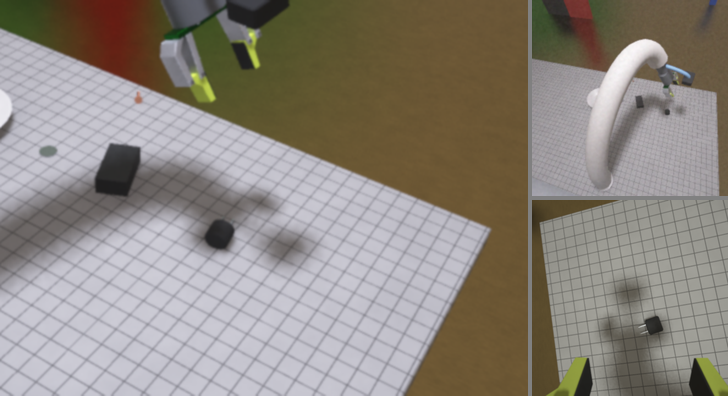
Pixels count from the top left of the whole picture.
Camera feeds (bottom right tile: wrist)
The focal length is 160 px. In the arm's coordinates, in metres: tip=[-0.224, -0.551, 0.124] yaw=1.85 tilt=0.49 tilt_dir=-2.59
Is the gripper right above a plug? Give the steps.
Plug: pixel (653, 325)
Going straight down, the gripper lands at: (650, 328)
Gap right in the image ≈ 0.005 m
Gap up in the image ≈ 0.005 m
Image right, in the arm's axes = (cos(yaw), sin(yaw)) = (cos(1.85), sin(1.85)) = (-0.276, 0.961)
Image up, in the arm's axes = (-sin(yaw), cos(yaw)) = (-0.961, -0.276)
Move = gap right · image right + gap up · image up = 0.005 · (-0.276, 0.961) + 0.005 · (-0.961, -0.276) = (-0.006, 0.003) m
New position = tip + move = (-0.224, -0.551) + (-0.006, 0.003) = (-0.230, -0.548) m
Distance to move = √((-0.006)² + 0.003²) = 0.007 m
Lined up (within 0.02 m)? 0.007 < 0.02, so yes
